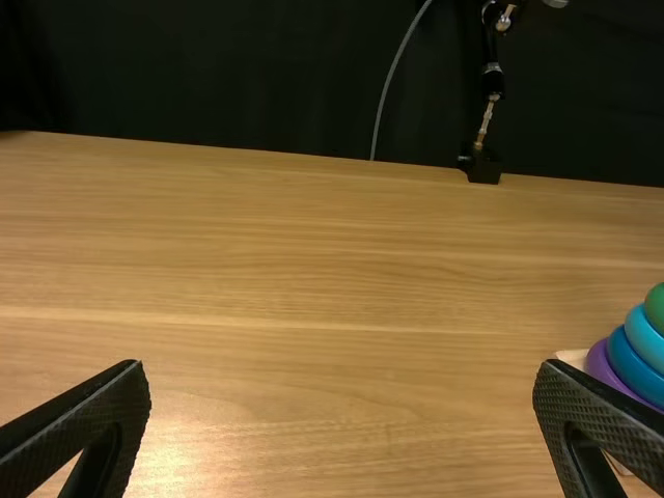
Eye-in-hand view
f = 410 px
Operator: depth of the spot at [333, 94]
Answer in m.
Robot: 0.631 m
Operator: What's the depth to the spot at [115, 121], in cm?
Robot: 63.4 cm
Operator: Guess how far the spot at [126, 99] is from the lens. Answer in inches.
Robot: 24.3 in
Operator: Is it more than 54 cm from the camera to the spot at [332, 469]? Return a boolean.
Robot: false
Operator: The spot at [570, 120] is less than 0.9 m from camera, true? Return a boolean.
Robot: true
